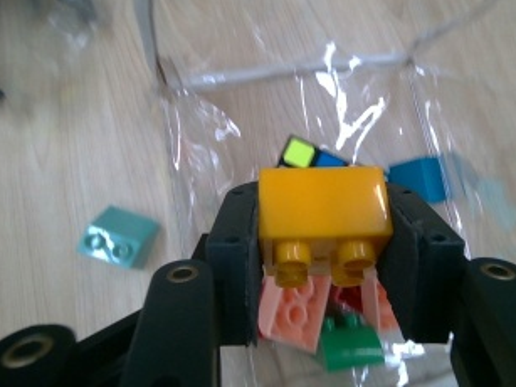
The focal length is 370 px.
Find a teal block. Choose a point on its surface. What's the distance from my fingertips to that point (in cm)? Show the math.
Where the fingertips would meet: at (317, 213), depth ≈ 11.2 cm
Teal block: at (120, 234), depth ≈ 20.9 cm
Forward = object depth - fingertip depth = 20.9 - 11.2 = 9.7 cm
Right of the fingertips ≈ -10.5 cm
Down from the fingertips ≈ 1.9 cm
Straight-line distance = √(forward² + right² + down²) = √(9.7² + (-10.5)² + 1.9²) = 14.4 cm
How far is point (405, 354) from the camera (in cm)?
24.4
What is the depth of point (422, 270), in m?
0.073
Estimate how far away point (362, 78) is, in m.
0.290
